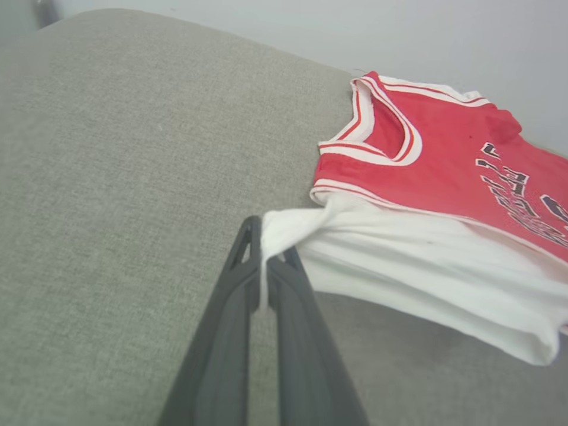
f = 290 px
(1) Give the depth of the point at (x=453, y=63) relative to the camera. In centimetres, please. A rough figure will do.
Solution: It's roughly 54 centimetres from the lens.
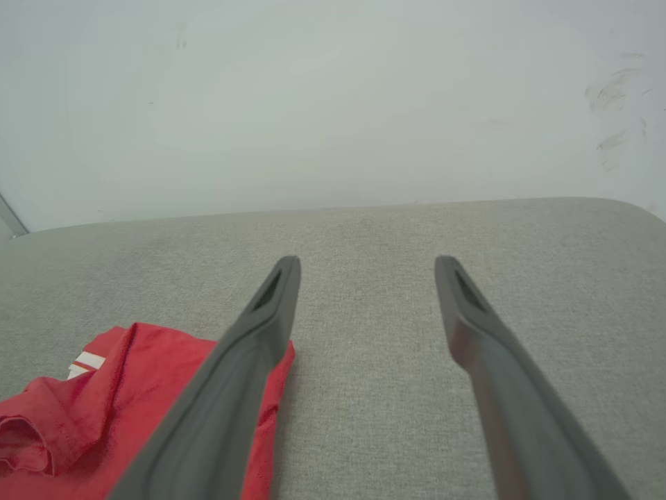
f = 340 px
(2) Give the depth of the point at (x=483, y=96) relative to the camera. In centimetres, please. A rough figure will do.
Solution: It's roughly 56 centimetres from the lens.
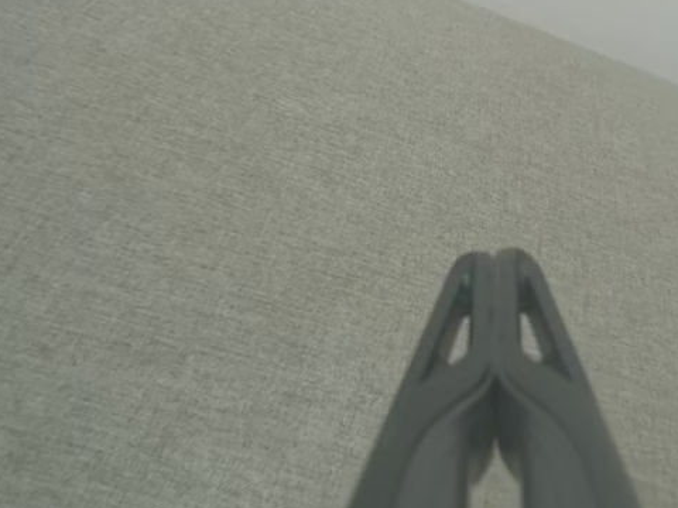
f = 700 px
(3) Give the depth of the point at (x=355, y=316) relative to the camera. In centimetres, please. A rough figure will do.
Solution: It's roughly 23 centimetres from the lens.
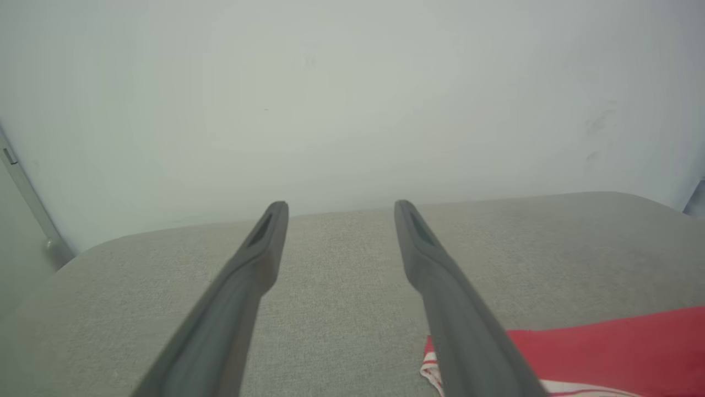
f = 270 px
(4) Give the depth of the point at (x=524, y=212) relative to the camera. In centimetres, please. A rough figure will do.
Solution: It's roughly 47 centimetres from the lens.
